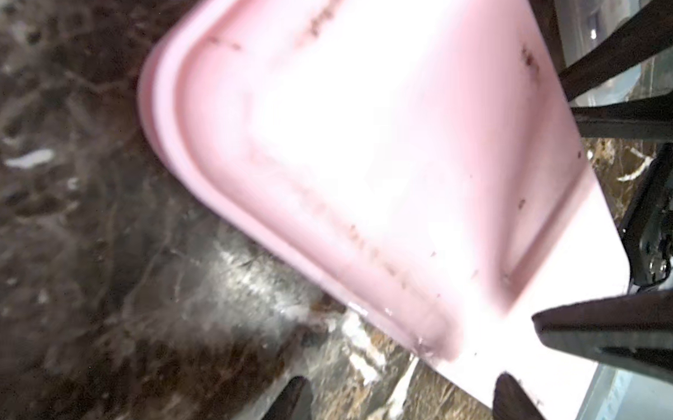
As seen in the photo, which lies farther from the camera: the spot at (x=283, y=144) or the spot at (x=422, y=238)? spot at (x=422, y=238)
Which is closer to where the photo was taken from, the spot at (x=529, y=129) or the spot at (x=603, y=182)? spot at (x=529, y=129)
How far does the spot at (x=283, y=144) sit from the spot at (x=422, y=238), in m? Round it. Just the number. 0.04
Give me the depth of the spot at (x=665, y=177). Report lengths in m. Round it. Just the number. 0.23
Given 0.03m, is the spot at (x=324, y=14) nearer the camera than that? no
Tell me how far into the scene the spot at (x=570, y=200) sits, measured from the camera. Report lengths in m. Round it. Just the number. 0.12
